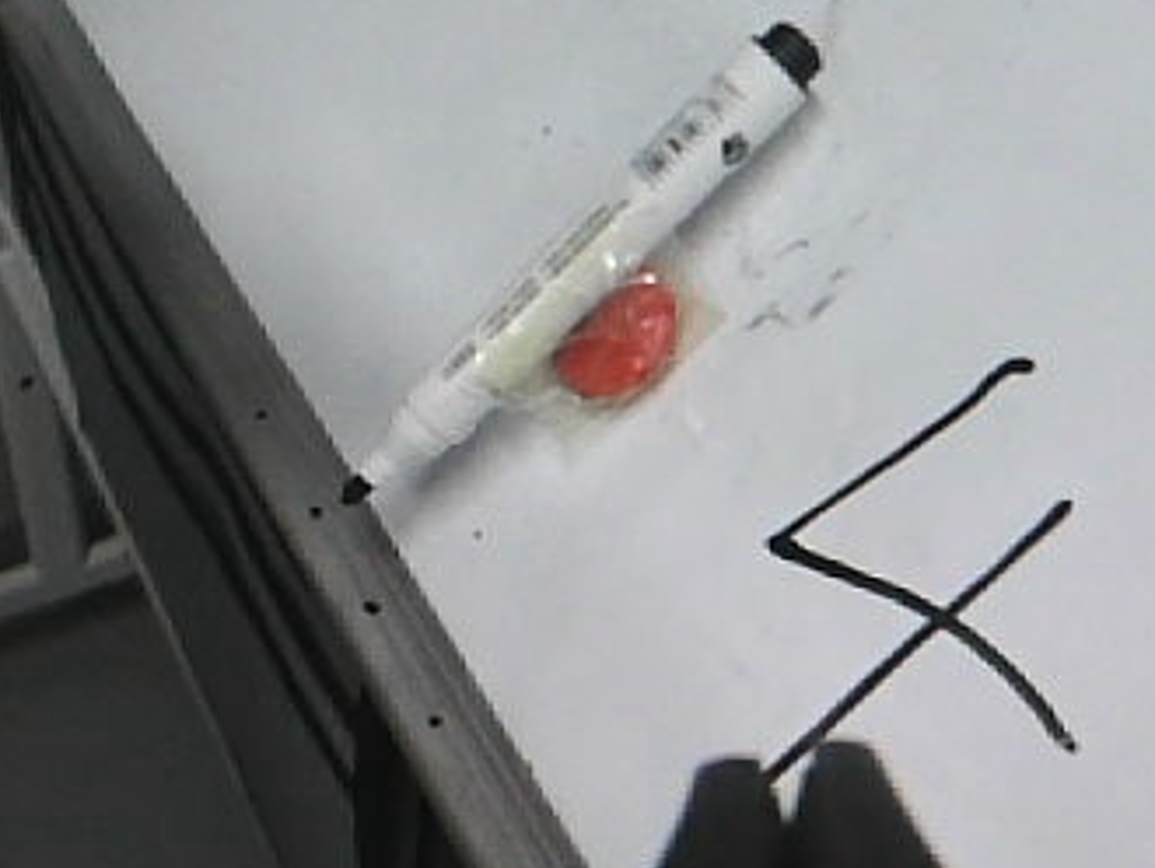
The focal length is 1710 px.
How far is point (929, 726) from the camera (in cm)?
29.4
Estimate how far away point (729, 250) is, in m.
0.35
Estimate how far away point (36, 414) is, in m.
1.21
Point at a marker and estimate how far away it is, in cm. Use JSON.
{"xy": [754, 99], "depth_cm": 33.5}
